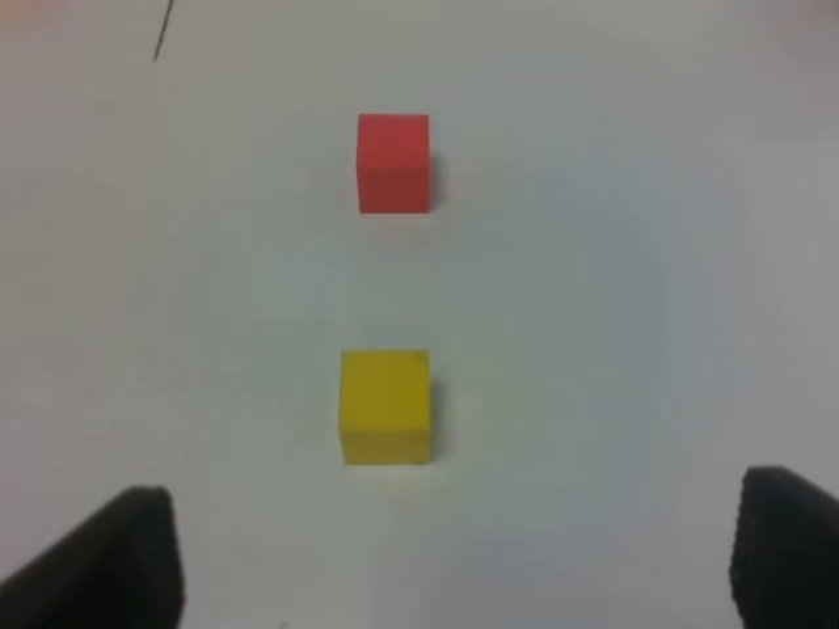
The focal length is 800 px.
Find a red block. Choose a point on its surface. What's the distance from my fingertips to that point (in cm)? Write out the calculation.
Where the fingertips would meet: at (438, 514), depth ≈ 12.0 cm
Red block: at (395, 160), depth ≈ 43.1 cm
Forward = object depth - fingertip depth = 43.1 - 12.0 = 31.1 cm
Right of the fingertips ≈ -1.7 cm
Down from the fingertips ≈ -11.4 cm
Distance = sqrt(forward^2 + right^2 + down^2) = sqrt(31.1^2 + (-1.7)^2 + (-11.4)^2) = 33.2 cm
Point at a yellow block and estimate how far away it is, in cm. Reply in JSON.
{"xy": [387, 405], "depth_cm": 35.0}
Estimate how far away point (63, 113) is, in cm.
50.7
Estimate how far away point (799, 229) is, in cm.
46.4
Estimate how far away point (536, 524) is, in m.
0.36
